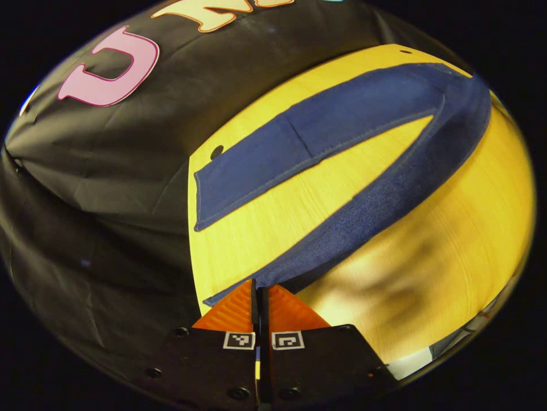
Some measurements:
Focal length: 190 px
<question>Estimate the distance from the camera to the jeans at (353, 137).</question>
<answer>27.4 cm</answer>
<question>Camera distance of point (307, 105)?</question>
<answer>36.4 cm</answer>
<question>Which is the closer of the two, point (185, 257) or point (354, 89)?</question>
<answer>point (354, 89)</answer>
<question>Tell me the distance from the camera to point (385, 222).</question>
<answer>19.5 cm</answer>
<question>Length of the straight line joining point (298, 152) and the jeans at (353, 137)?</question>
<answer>10.7 cm</answer>
